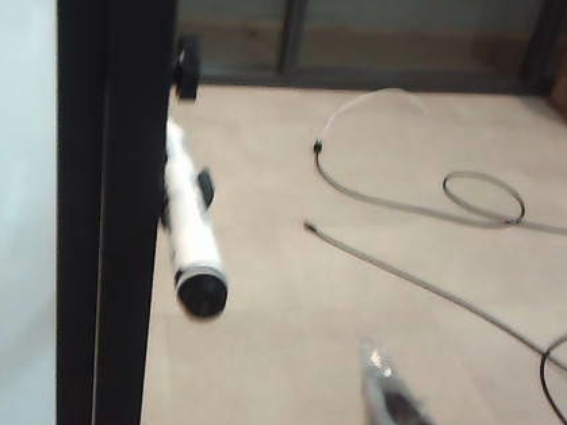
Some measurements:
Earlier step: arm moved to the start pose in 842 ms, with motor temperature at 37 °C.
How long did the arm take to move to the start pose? 842 ms
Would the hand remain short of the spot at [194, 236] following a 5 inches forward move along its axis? no
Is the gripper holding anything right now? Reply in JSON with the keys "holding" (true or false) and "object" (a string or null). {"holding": false, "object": null}
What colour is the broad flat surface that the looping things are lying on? It is a pale beige colour.
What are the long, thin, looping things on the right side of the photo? Cables
